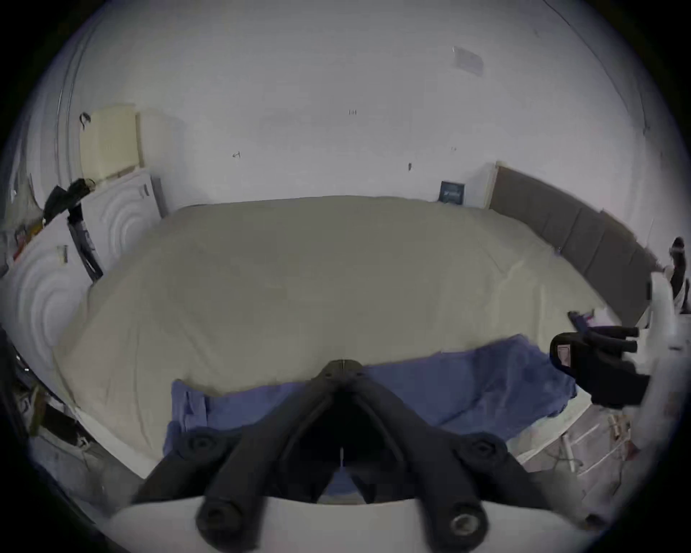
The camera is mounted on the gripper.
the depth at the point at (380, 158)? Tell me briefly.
The distance from the camera to the point at (380, 158) is 0.986 m.
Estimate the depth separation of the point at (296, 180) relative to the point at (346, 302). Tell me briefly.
The front-to-back separation from the point at (346, 302) back to the point at (296, 180) is 0.638 m.
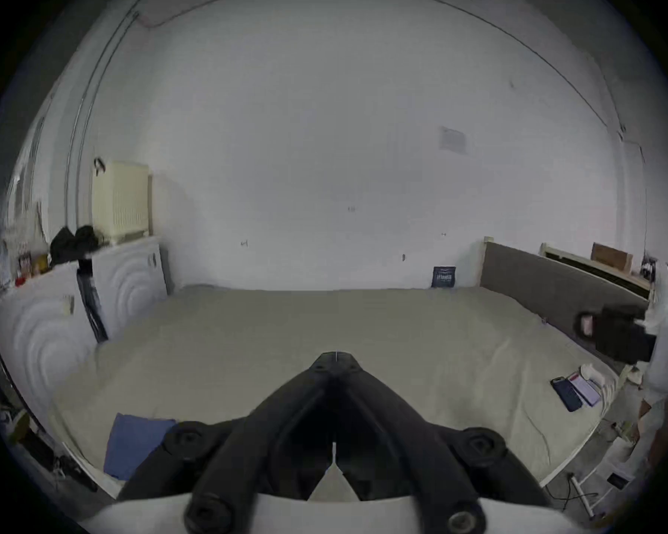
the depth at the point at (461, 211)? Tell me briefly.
The distance from the camera to the point at (461, 211) is 1.193 m.
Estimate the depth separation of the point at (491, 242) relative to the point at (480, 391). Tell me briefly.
The front-to-back separation from the point at (480, 391) back to the point at (491, 242) is 0.704 m.
